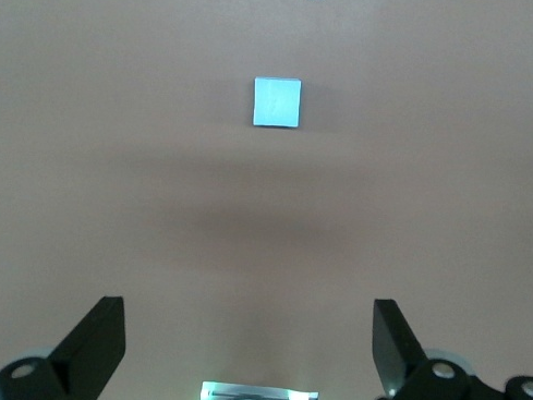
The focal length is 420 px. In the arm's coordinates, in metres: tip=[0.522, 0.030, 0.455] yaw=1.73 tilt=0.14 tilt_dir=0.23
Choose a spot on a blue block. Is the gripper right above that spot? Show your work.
Blue block: at (277, 94)
Where the gripper would land: (266, 119)
Error right in the image: about 0.016 m
Error up in the image: about 0.041 m
Image right, in the arm's axes = (cos(yaw), sin(yaw)) = (cos(1.73), sin(1.73)) = (-0.159, 0.987)
Image up, in the arm's axes = (-sin(yaw), cos(yaw)) = (-0.987, -0.159)
Move = error right * image right + error up * image up = 0.016 * (-0.159, 0.987) + 0.041 * (-0.987, -0.159) = (-0.043, 0.009) m
Goal = tip + move = (0.522, 0.030) + (-0.043, 0.009) = (0.479, 0.039) m
Distance to move = sqrt((-0.043)^2 + 0.009^2) = 0.044 m
Lined up (within 0.02 m)? 0.044 >= 0.02, so no
